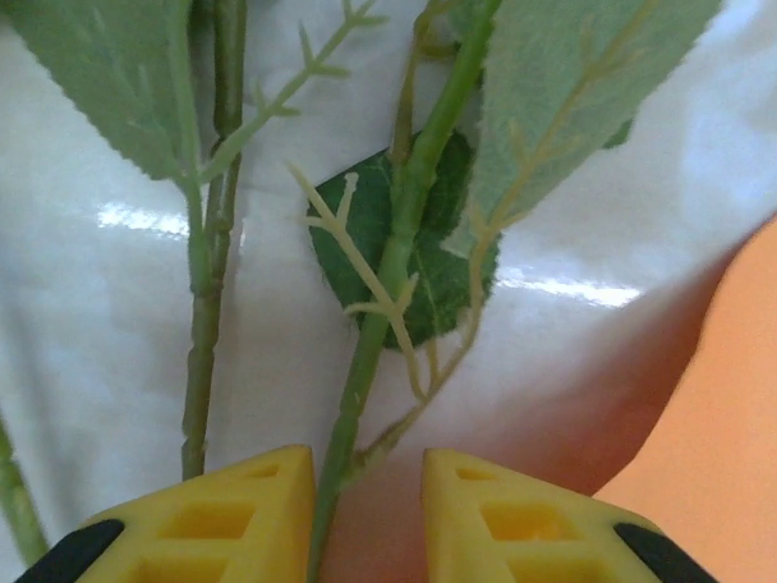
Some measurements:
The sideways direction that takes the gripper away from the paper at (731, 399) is left.
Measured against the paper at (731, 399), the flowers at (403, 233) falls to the left in the image.
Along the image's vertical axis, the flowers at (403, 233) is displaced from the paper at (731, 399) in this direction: up.
